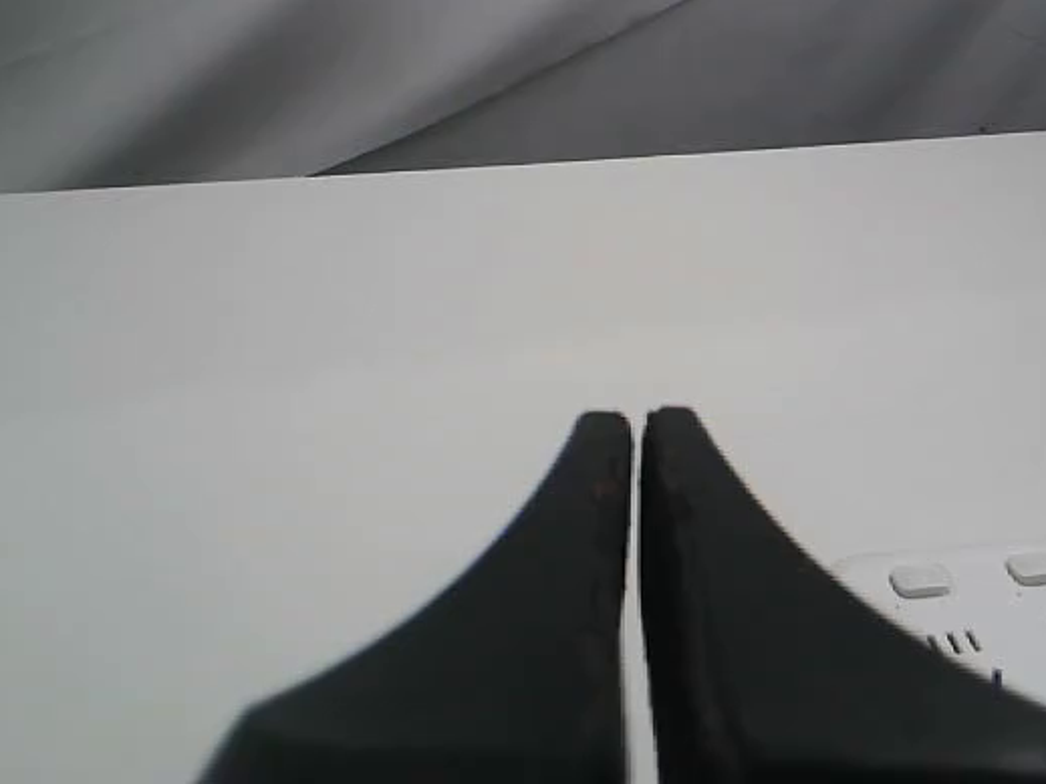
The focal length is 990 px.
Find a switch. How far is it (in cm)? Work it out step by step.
Pixel: (911, 581)
Endpoints: (891, 581), (950, 581)
Apparent span = 950 - 891 = 59 px
Physical span ≈ 1.9 cm
Depth = focal length × physical span / apparent span = 990 × 1.9 / 59 = 31.9 cm
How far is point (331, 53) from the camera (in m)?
0.84
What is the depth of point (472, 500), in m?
0.40
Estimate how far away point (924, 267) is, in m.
0.57
